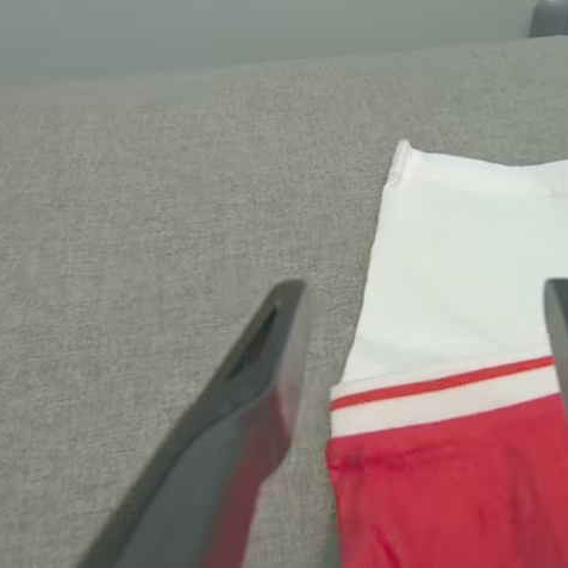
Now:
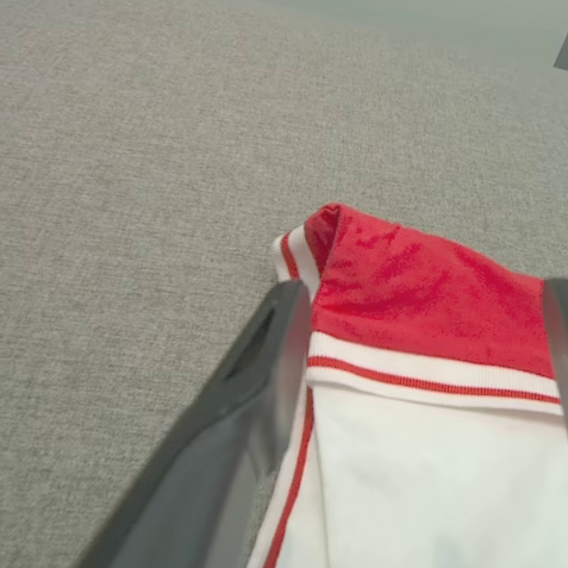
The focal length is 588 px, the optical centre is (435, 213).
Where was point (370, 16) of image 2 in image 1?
[324, 4]
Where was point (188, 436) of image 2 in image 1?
on the gripper
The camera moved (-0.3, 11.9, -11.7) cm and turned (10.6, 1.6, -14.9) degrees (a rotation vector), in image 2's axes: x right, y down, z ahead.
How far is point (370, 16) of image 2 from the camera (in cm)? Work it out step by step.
In image 1: (324, 4)
Lens distortion: small
Without the rotation = (324, 4) rotated by (-10.6, -1.6, 14.9) degrees = (354, 96)
Disparity in y = 96 - 16 = 80 px
Pixels from centre = 96 - 213 = -117 px
Depth = (focal length * move down - pixels from centre * move ahead) / disparity = (588 * 11.9 - (-117) * (-11.7)) / 80 = (6997.2 - 1368.9) / 80 = 5628.3 / 80 = 70.4 cm
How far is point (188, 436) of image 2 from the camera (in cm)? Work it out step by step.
In image 1: it moves with the camera, so can't triangulate
Depth ≈ 7.0 cm
